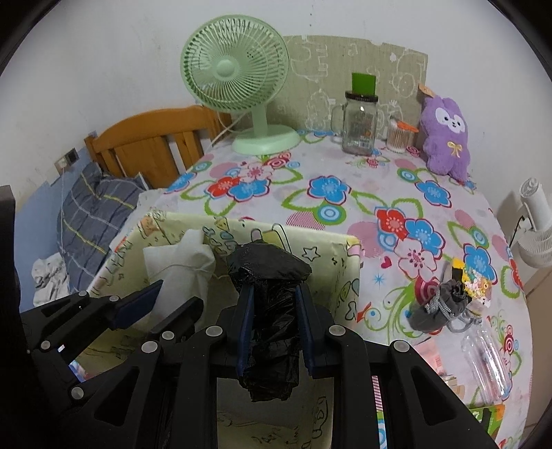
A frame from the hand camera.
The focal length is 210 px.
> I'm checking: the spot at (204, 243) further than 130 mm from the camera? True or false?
true
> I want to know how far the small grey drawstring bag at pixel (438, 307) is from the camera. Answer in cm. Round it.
That's 14 cm.
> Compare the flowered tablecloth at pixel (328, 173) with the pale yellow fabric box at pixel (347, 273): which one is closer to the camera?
Pretty sure it's the pale yellow fabric box.
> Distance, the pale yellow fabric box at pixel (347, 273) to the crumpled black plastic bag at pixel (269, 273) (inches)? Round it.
Somewhere around 2 in.
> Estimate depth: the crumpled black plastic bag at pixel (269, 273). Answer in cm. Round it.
12 cm, roughly.
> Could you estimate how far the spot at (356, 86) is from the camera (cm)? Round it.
Roughly 33 cm.
